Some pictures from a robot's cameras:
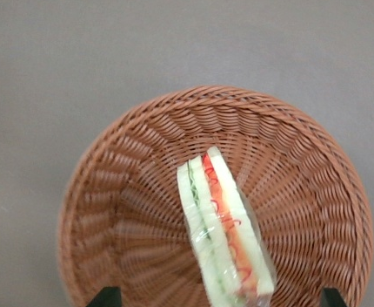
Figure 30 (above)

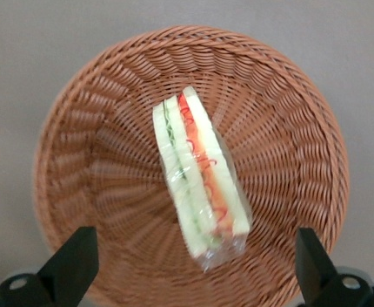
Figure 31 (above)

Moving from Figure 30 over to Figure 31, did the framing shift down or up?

down

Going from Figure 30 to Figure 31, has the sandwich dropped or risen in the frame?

risen

